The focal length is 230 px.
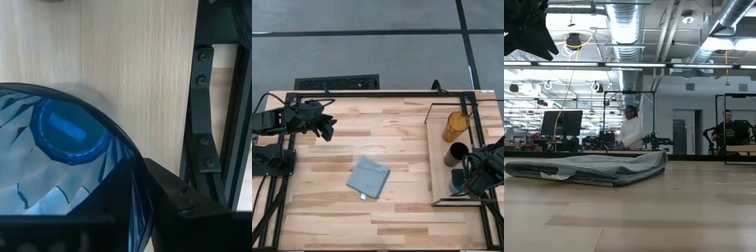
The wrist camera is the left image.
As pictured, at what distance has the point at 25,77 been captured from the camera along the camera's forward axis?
0.557ft

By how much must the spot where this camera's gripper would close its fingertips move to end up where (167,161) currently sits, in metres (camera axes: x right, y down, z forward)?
(0.035, 0.014, 0.105)

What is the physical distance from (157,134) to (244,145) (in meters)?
0.11

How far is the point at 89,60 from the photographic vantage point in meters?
0.17

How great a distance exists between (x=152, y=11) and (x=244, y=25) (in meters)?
0.07

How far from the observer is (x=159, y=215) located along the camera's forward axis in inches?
3.40

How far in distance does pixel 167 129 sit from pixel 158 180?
122 millimetres

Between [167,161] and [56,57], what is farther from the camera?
[167,161]

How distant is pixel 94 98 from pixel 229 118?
148 millimetres

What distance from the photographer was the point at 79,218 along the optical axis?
0.04 m

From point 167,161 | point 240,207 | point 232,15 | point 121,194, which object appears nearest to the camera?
point 121,194

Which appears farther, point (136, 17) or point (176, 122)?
point (176, 122)

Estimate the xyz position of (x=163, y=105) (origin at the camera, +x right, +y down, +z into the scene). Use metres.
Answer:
(0.031, -0.017, 0.193)

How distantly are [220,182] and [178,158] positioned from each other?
41mm

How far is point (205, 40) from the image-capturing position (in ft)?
0.63

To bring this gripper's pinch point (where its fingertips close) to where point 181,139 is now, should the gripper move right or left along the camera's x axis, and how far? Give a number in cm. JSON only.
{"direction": "right", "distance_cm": 4.6}

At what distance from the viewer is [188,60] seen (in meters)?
0.18

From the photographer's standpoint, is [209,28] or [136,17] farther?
[209,28]

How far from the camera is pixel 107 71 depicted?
0.578 feet

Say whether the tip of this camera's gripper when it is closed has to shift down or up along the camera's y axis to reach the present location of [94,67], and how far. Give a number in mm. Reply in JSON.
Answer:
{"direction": "up", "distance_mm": 64}

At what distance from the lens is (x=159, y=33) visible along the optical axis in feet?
0.56

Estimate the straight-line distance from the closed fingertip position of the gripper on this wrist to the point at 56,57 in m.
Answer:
0.11

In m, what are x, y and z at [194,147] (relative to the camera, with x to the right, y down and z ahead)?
(0.061, 0.020, 0.208)

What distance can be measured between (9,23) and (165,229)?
16.4 centimetres

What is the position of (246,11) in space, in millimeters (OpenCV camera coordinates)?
(96, -92, 186)

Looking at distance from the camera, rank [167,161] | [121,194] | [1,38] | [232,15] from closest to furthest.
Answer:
[121,194] → [1,38] → [232,15] → [167,161]

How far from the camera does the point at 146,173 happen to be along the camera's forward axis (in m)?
0.09
